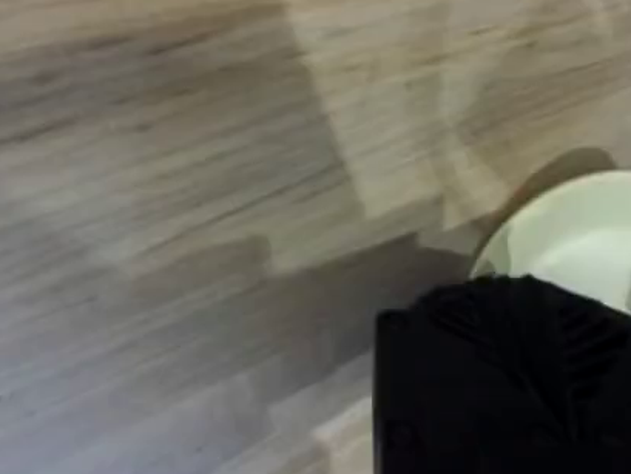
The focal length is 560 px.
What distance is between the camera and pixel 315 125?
14.3 cm

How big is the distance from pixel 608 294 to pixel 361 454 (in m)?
0.112

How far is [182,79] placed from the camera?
0.121 metres

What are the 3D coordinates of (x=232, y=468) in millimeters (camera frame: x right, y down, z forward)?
(-25, 71, 175)

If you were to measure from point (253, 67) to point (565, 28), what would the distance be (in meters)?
0.112

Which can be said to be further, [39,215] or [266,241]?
[266,241]

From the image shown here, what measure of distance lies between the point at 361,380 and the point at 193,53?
0.399ft

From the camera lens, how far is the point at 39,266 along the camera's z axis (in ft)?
0.396

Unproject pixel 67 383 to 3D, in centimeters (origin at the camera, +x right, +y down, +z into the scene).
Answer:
(-5.7, 3.4, 13.4)

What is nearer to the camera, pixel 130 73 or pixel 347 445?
pixel 130 73

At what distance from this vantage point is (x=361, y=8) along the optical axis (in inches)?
5.40

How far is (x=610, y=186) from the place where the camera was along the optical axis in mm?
193

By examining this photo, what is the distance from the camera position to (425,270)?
0.188 metres

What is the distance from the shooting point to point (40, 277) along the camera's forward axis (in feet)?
0.399

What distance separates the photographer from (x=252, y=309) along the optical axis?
0.155 m

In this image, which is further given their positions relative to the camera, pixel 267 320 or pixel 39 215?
pixel 267 320

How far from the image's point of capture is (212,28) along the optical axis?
0.395 feet

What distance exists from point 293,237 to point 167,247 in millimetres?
34

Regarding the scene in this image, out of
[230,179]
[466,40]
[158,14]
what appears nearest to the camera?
[158,14]

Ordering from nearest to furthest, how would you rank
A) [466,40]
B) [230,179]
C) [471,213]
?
[230,179] < [466,40] < [471,213]

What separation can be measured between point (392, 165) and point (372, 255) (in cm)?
2.9

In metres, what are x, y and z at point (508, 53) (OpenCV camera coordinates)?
(0.059, -0.056, 0.170)

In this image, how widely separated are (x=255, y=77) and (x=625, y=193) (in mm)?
143
